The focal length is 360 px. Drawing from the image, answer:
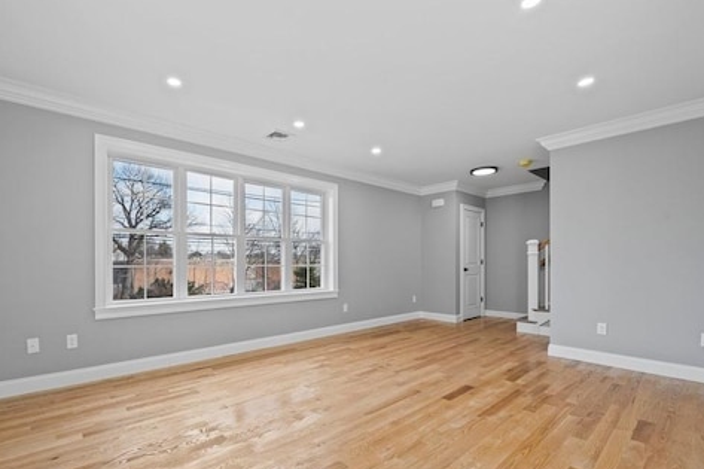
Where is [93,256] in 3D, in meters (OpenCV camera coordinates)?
(-2.36, 0.21, 3.10)

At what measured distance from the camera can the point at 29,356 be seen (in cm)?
269

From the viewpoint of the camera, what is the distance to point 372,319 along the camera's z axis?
590cm

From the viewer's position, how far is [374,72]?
9.36ft

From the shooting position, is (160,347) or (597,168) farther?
(597,168)

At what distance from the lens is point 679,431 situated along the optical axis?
244cm

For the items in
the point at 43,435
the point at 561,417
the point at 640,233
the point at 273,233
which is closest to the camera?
the point at 43,435

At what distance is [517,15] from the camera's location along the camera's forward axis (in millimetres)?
2282

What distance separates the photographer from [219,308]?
13.0ft

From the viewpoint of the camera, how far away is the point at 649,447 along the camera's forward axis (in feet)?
7.21

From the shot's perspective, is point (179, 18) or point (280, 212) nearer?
point (179, 18)

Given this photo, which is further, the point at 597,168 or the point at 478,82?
the point at 597,168

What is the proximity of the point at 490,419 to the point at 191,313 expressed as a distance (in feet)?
9.70

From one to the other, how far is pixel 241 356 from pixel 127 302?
1.33 m

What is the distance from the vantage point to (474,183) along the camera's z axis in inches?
268

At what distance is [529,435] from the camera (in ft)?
7.46

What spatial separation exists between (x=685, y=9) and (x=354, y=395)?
10.5ft

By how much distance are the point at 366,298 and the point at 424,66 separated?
380 cm

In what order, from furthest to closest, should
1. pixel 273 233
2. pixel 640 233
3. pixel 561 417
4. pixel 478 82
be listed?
pixel 273 233 > pixel 640 233 > pixel 478 82 > pixel 561 417

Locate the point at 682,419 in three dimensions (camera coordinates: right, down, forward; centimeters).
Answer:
(225, 128, 263)

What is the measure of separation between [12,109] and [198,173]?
161 cm

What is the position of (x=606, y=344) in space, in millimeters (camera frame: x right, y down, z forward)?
(2594, 1155, 3934)

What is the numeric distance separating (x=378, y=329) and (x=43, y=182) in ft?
15.1
